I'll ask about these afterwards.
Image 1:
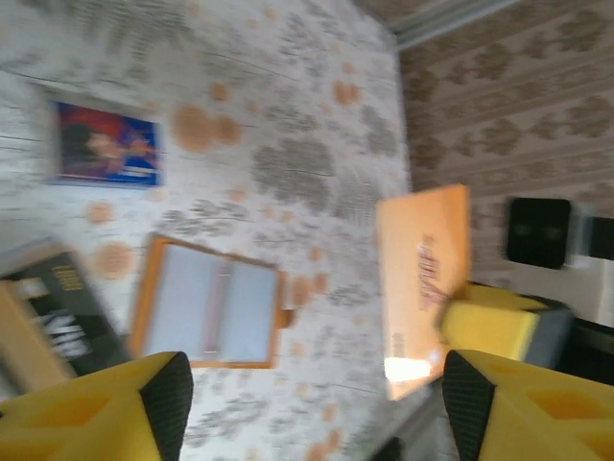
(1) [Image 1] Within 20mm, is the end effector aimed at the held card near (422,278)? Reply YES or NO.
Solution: NO.
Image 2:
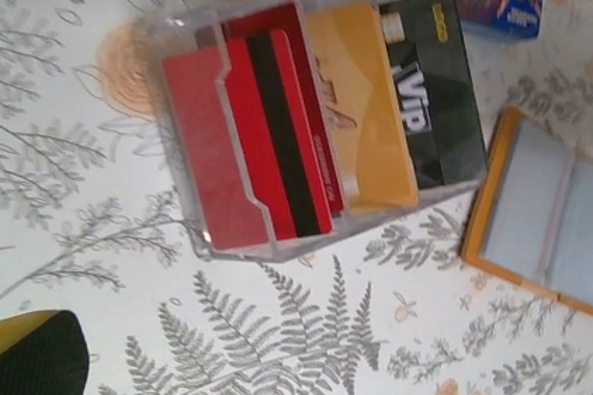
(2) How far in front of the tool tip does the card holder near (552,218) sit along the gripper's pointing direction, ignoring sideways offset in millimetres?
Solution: 235mm.
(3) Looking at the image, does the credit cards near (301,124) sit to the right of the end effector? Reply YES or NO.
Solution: NO.
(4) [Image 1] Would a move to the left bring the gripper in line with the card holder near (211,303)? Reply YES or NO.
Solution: YES.
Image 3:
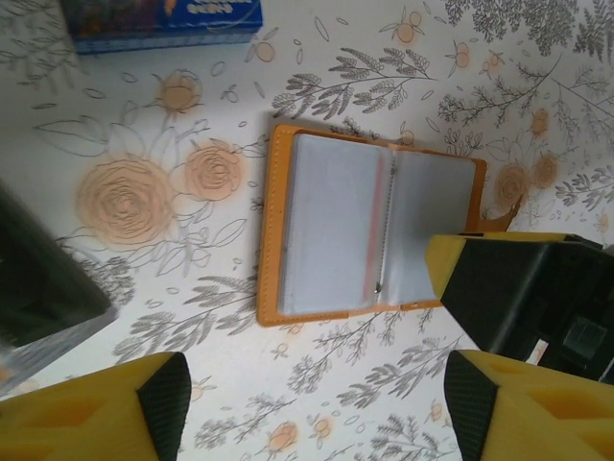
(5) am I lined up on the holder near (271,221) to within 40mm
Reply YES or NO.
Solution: YES.
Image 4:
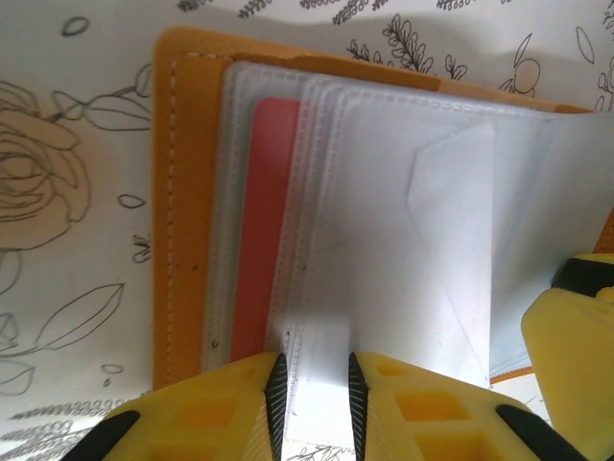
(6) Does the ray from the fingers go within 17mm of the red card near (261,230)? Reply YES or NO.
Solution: NO.
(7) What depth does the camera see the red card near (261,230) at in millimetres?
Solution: 78mm.
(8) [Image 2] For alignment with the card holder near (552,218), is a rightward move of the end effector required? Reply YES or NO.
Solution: YES.
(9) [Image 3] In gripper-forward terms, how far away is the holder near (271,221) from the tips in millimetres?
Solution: 107mm.
